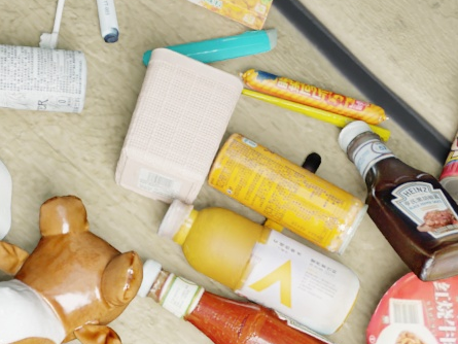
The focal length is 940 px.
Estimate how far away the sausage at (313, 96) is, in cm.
97.7
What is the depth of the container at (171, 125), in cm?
88.1
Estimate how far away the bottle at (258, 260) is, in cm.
86.6
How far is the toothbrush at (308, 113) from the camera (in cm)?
97.0
